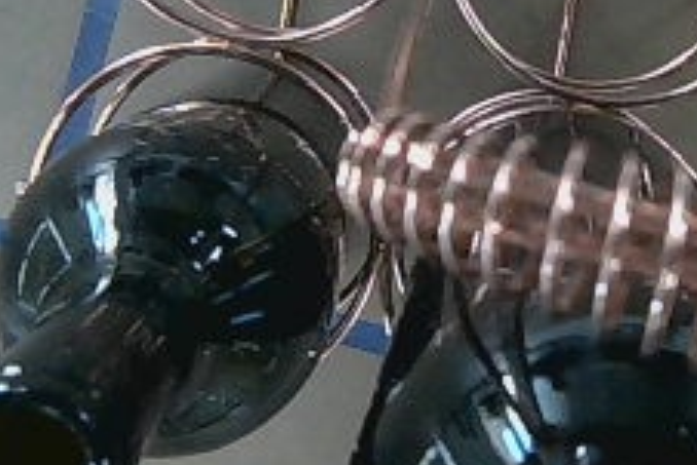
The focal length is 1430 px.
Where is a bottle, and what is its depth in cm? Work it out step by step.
Pixel: (168, 254)
Endpoints: (38, 181), (203, 447)
Size in the image = sqrt((203 - 38)**2 + (447 - 181)**2) = 313 px
True size ~ 6.5 cm
Depth = focal length * true size / size in the image = 1430 * 6.5 / 313 = 29.7 cm
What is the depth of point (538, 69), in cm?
45.2
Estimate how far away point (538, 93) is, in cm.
45.0
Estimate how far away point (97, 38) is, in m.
0.447
